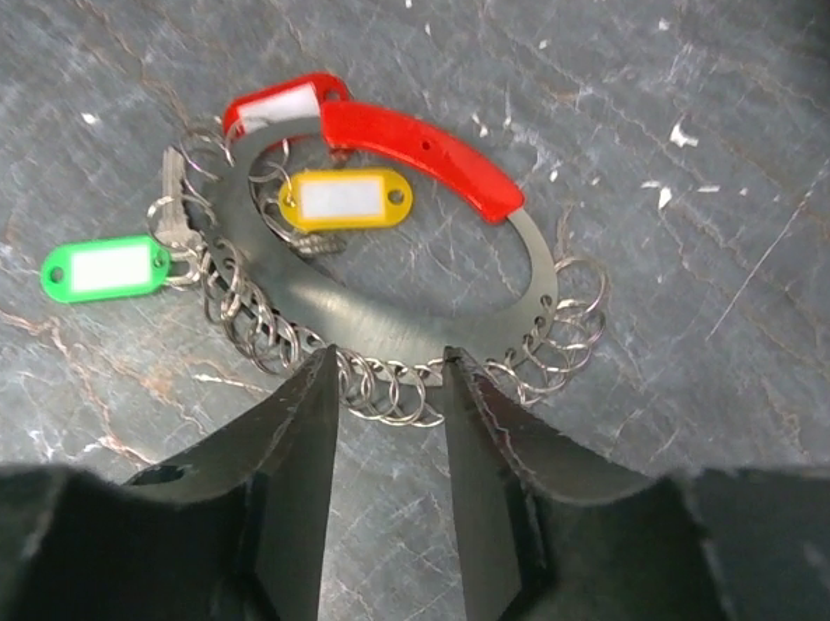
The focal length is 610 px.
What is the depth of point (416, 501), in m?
0.21
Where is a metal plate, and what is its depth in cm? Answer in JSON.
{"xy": [356, 320], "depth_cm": 21.8}
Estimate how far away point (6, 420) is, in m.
0.22
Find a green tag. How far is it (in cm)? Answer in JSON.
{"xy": [116, 267], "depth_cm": 21.9}
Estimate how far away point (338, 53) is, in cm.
23.5
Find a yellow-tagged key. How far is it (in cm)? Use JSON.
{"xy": [343, 197], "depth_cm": 22.0}
